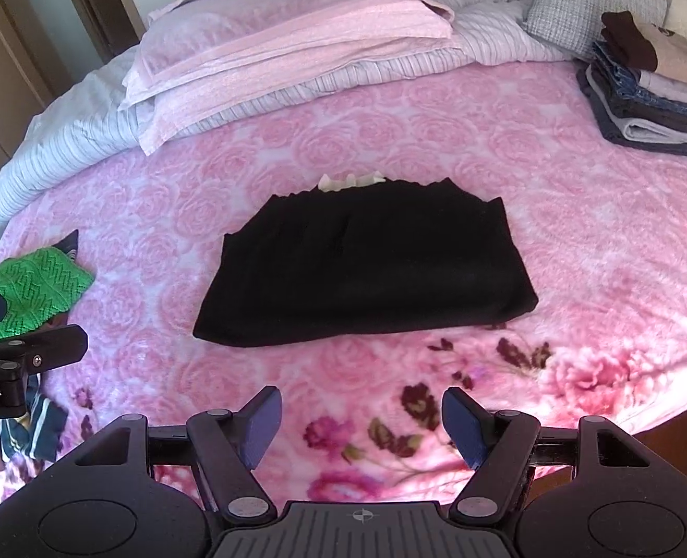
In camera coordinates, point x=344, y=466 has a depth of 40.5 centimeters.
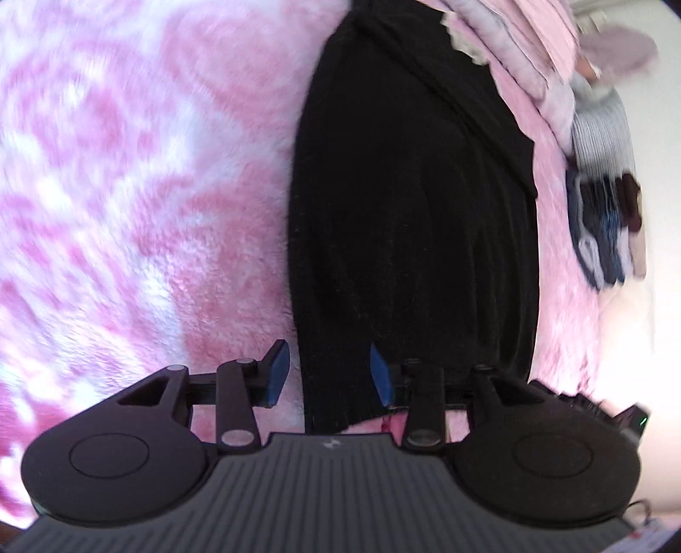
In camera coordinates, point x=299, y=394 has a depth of 17.4 centimeters.
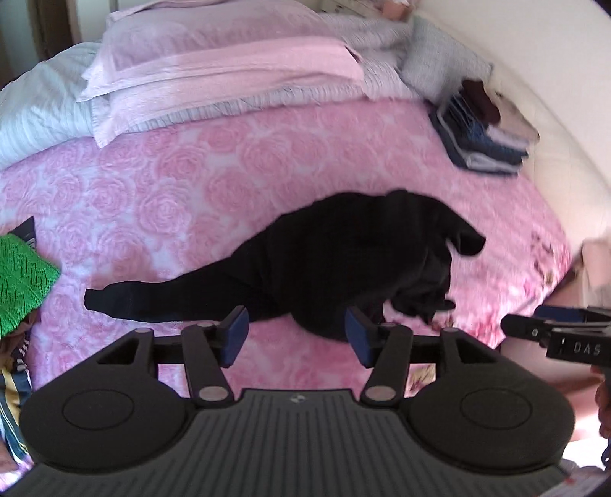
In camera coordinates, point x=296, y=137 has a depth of 72.1 centimeters.
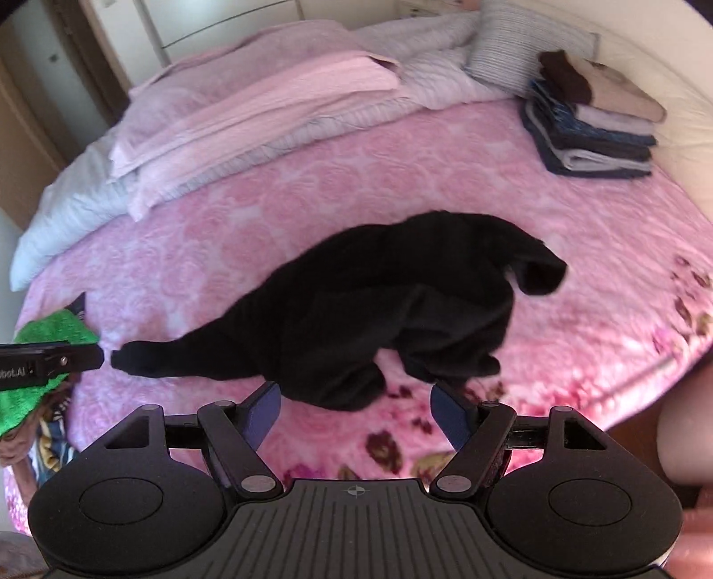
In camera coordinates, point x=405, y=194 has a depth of 63.3 centimeters.
